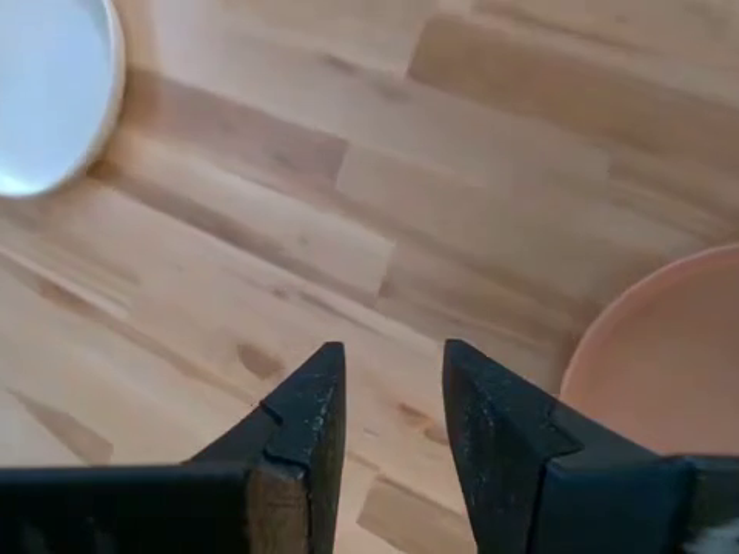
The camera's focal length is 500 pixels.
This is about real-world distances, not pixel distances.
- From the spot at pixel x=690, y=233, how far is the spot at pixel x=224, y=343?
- ~279 mm
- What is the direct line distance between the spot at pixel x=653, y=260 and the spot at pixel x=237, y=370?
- ~256 mm
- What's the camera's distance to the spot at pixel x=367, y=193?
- ~299 mm
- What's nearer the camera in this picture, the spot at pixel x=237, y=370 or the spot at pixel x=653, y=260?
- the spot at pixel x=653, y=260
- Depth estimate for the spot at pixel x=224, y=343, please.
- ~336 mm
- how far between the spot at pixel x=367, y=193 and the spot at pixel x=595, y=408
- ~174 mm
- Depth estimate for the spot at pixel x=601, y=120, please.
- ~260 mm
